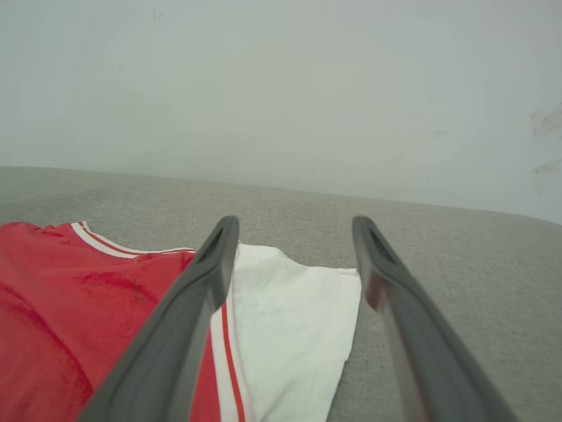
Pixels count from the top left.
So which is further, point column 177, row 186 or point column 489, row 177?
Point column 489, row 177.
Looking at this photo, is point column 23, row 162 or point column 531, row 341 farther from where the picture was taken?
Point column 23, row 162.
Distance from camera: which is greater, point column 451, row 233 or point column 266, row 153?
Point column 266, row 153.
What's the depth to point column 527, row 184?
Roughly 20.9 in.
